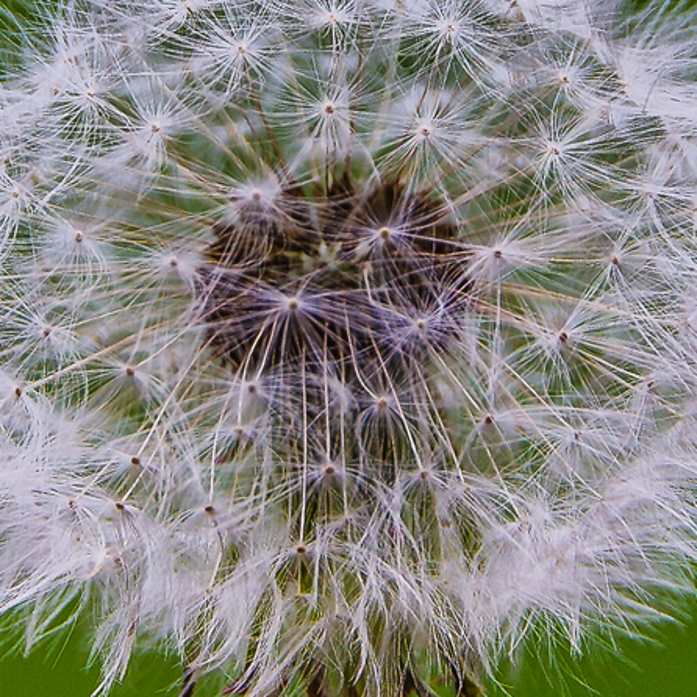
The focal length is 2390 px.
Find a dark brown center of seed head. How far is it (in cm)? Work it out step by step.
Position in the image: (333, 282)
Opposite edges: (199, 296), (461, 269)
Span in pixels = √((461 − 199)² + (296 − 269)²) = 263 px
Actual span ≈ 1.3 cm
Distance from the camera = focal length × actual span ÷ span in pixels = 2390 × 1.3 ÷ 263 = 11.8 cm
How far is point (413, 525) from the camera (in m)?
0.116
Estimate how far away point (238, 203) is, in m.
0.114
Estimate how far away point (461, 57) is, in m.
0.120
